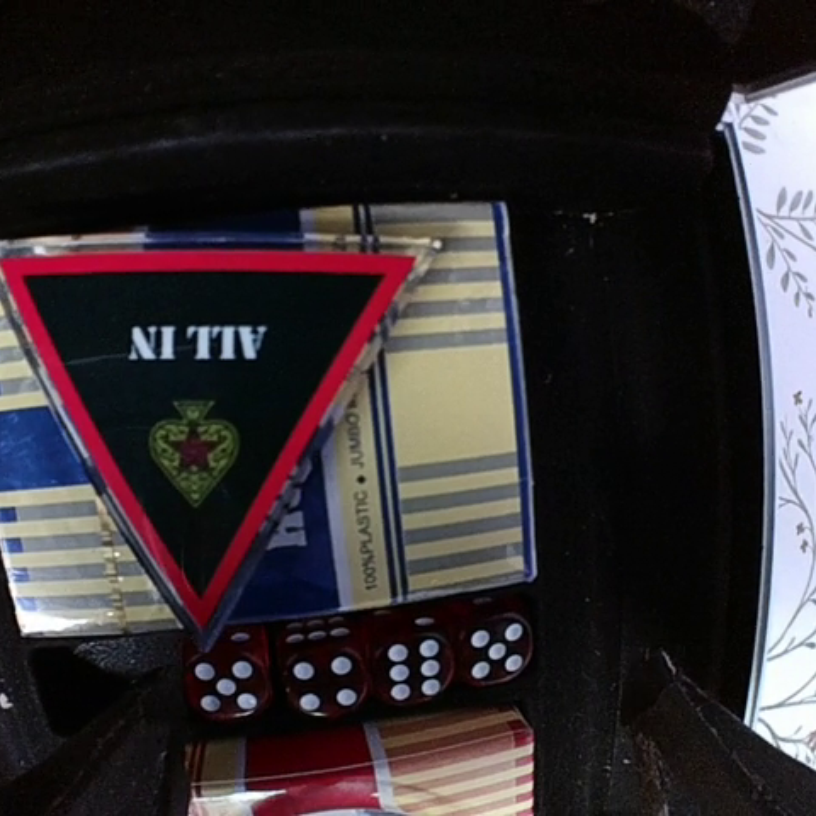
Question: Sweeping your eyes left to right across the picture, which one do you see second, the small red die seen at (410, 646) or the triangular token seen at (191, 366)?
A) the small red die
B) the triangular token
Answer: A

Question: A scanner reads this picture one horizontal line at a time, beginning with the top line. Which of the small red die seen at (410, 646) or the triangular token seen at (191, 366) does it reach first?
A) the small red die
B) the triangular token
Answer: B

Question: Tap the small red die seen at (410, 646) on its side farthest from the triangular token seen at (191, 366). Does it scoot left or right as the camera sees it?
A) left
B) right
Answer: A

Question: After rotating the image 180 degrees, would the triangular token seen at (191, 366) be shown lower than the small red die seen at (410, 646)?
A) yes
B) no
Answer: A

